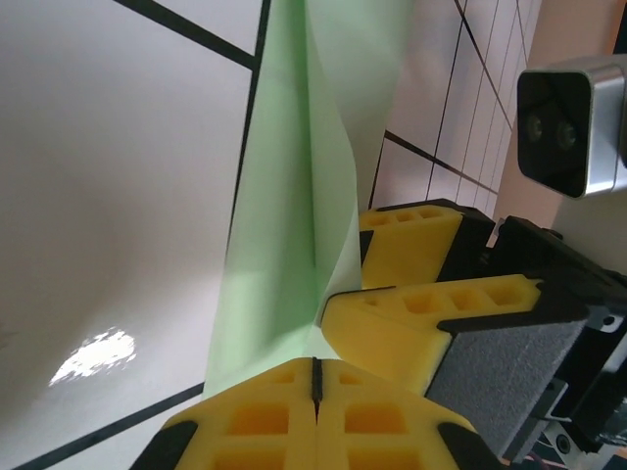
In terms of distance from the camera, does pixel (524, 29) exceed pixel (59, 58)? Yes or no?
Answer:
yes
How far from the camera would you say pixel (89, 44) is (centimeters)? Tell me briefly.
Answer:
Pixel (89, 44) has a depth from the camera of 7.4 centimetres.
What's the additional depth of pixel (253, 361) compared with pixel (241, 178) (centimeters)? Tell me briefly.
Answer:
Pixel (253, 361) sits deeper in the scene than pixel (241, 178), by 2.5 centimetres.
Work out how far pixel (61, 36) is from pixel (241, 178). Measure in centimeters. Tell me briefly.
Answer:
The vector from pixel (61, 36) to pixel (241, 178) has a length of 5.7 centimetres.
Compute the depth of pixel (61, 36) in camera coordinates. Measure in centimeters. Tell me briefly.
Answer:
Pixel (61, 36) lies at roughly 7.0 centimetres from the camera.
